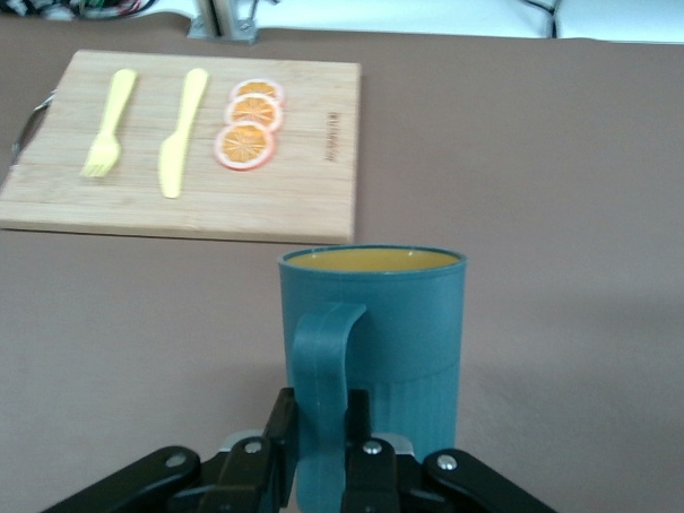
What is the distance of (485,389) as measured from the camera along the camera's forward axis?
0.338m

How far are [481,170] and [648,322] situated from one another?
8.13 inches

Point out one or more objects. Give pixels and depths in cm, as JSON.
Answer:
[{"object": "handle", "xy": [321, 358], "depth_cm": 13.5}, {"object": "cup", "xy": [398, 319], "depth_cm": 14.9}]

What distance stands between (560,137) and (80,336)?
1.665 feet

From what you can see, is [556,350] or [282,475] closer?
[282,475]

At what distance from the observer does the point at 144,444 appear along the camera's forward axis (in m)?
0.317

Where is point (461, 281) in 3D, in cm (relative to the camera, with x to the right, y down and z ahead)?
(4.5, 0.9, 16.2)

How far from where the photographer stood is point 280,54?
54.0 centimetres

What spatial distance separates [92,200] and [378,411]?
0.368 metres

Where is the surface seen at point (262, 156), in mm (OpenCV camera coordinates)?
(-78, -98, 434)

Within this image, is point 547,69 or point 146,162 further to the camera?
point 547,69

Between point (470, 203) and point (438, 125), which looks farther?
point (438, 125)

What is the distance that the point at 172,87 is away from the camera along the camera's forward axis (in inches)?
19.18

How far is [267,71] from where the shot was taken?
504mm

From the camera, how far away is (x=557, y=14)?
59.4 cm

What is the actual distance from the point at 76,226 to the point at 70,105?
159 mm

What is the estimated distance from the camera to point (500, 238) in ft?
1.340

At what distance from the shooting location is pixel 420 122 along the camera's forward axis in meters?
0.485
